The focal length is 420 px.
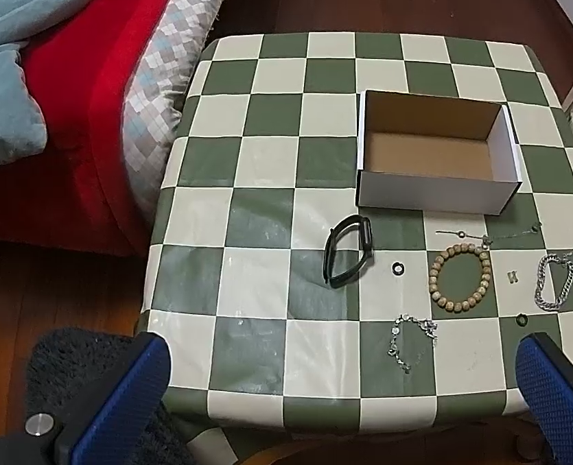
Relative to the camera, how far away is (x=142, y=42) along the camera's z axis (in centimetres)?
62.5

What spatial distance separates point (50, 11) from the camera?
1.996 feet

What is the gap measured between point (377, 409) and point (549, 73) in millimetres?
1348

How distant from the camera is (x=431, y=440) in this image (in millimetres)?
739

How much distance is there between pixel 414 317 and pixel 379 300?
43 mm

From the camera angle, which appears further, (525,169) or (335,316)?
(525,169)

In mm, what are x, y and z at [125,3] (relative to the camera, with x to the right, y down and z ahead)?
(-321, -427, 676)

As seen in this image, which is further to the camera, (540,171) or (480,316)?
(540,171)

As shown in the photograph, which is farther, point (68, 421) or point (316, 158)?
point (316, 158)

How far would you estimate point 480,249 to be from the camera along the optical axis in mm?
444

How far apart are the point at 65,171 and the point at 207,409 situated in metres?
0.448

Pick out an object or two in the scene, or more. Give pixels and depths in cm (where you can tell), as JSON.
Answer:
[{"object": "bed", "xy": [15, 42], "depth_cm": 57.8}, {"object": "thin necklace", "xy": [488, 235]}, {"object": "crumpled silver chain", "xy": [410, 337]}, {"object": "empty white cardboard box", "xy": [437, 162], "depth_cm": 50.7}, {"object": "green-and-cream checkered table", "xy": [269, 186], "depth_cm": 51.5}, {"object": "wooden bead bracelet", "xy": [461, 278]}]

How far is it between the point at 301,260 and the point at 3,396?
3.092ft

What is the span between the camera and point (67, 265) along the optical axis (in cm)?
100.8

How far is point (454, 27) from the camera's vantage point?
4.269ft

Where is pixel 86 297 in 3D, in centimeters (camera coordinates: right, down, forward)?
(-50.4, 16.6, 96.3)

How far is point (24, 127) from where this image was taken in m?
0.512

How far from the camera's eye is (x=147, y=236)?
730 millimetres
